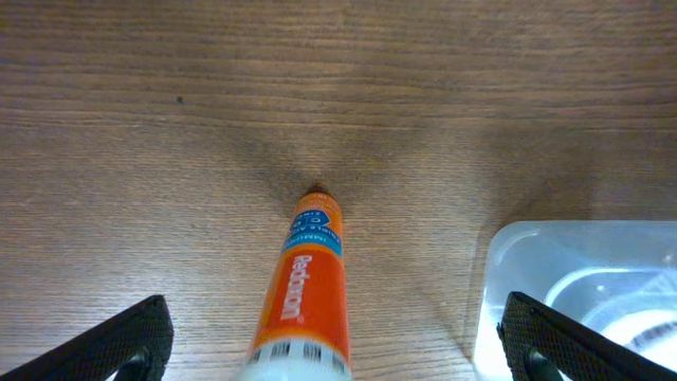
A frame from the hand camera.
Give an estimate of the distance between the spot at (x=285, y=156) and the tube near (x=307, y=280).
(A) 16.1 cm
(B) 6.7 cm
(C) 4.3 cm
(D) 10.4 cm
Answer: (D) 10.4 cm
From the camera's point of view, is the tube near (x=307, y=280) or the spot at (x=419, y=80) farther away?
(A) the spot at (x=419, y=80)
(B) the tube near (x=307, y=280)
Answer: (A) the spot at (x=419, y=80)
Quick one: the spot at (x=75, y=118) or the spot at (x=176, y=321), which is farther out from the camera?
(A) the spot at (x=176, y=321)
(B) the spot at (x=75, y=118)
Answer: (A) the spot at (x=176, y=321)
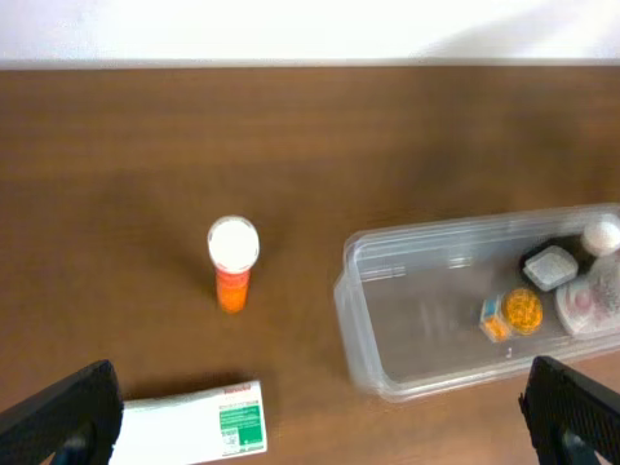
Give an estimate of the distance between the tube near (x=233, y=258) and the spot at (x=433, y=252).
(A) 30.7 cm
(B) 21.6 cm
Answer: (B) 21.6 cm
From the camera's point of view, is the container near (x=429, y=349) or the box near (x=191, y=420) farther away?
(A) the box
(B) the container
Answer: (B) the container
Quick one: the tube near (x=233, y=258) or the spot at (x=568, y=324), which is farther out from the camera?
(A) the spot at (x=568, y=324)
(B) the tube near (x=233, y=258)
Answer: (A) the spot at (x=568, y=324)
